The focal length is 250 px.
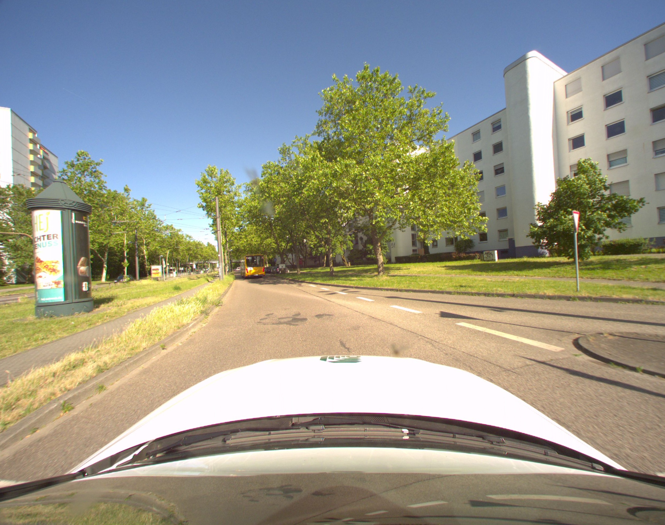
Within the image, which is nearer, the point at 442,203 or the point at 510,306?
the point at 510,306

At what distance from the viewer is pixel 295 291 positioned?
15059 millimetres

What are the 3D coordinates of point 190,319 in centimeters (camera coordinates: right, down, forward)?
(-403, 159, 682)

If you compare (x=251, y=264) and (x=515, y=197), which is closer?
(x=515, y=197)

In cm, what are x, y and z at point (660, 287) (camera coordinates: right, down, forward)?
(1095, 89, 843)

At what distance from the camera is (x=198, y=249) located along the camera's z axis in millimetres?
76865

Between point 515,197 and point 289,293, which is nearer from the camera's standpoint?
point 289,293

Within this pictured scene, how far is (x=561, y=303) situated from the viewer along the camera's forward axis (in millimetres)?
7573

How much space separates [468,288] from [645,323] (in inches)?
232

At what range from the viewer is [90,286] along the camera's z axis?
1024 cm

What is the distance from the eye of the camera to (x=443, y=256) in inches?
1324

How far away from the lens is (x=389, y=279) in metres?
17.7

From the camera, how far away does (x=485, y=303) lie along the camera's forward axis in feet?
26.4

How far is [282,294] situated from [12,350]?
9.21m

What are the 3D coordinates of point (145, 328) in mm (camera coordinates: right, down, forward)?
(-4454, 1545, 5767)

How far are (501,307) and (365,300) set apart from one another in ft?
14.6

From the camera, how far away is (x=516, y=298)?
8.75 m

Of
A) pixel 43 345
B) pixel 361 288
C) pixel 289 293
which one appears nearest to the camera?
pixel 43 345

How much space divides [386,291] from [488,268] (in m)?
11.4

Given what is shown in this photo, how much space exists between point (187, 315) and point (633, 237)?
29209 mm

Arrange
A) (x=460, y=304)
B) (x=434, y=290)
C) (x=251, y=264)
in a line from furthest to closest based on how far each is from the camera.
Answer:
(x=251, y=264) → (x=434, y=290) → (x=460, y=304)

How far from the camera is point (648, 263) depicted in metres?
12.9

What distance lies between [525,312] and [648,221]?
2667 centimetres
